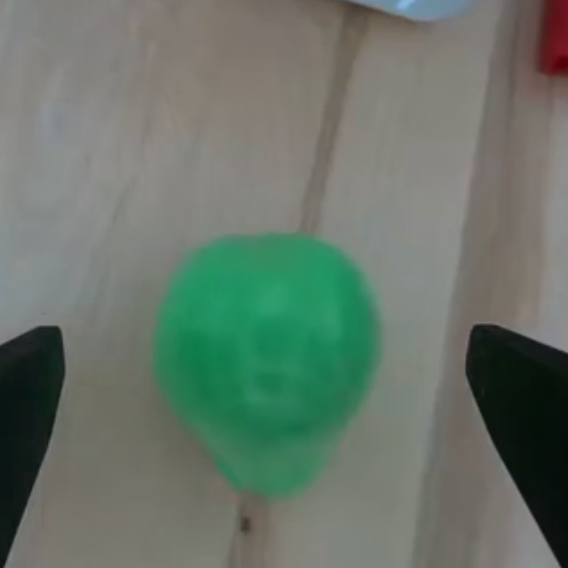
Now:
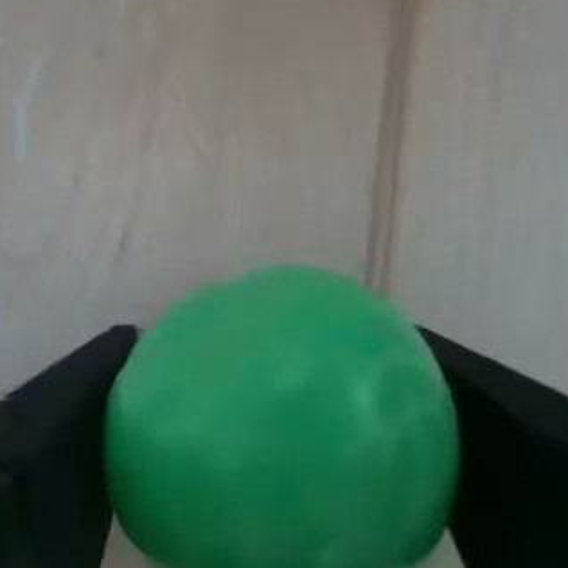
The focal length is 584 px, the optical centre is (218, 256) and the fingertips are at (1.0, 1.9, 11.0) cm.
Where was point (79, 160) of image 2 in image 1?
[91, 146]
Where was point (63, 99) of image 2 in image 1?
[82, 97]
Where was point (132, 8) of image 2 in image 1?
[141, 32]
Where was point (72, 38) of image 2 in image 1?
[93, 50]
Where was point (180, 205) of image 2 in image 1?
[165, 184]
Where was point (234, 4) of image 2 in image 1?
[219, 39]
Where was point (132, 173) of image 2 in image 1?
[130, 157]
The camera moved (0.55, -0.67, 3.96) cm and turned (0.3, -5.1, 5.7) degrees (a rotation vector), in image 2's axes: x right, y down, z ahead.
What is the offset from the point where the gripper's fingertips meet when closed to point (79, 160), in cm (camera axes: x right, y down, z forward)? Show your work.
In image 1: (91, 146)
Lens distortion: small
With the camera's turn undone = (91, 146) rotated by (-0.3, 5.1, -5.7) degrees = (135, 161)
Disparity in x = 135 - 79 = 56 px
Pixels from centre = 135 - 218 = -83 px
Depth = (focal length * move right - pixels from centre * move ahead) / disparity = (584 * 0.55 - (-83) * 3.96) / 56 = (321.2 - (-328.68)) / 56 = 649.88 / 56 = 11.6 cm
Right of the camera = (x - centre x) * depth / focal length = (79 - 218) * 11.6 / 584 = -2.8 cm
Down from the camera = (y - centre y) * depth / focal length = (160 - 256) * 11.6 / 584 = -1.9 cm
From the fingertips = (right, down, depth) - fingertips = (-2.8, -1.9, 11.6) - (1.0, 1.9, 11.0) = (-3.8, -3.8, 0.6) cm
Is that point where the fingertips would close? no
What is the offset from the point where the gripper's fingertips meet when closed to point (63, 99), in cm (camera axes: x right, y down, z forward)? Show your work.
In image 1: (82, 97)
Lens distortion: small
With the camera's turn undone = (82, 97) rotated by (-0.3, 5.1, -5.7) degrees = (121, 115)
Disparity in x = 121 - 63 = 58 px
Pixels from centre = 121 - 218 = -97 px
Depth = (focal length * move right - pixels from centre * move ahead) / disparity = (584 * 0.55 - (-97) * 3.96) / 58 = (321.2 - (-384.12)) / 58 = 705.32 / 58 = 12.2 cm
Right of the camera = (x - centre x) * depth / focal length = (63 - 218) * 12.2 / 584 = -3.2 cm
Down from the camera = (y - centre y) * depth / focal length = (99 - 256) * 12.2 / 584 = -3.3 cm
From the fingertips = (right, down, depth) - fingertips = (-3.2, -3.3, 12.2) - (1.0, 1.9, 11.0) = (-4.2, -5.2, 1.2) cm
Is that point where the fingertips would close? no
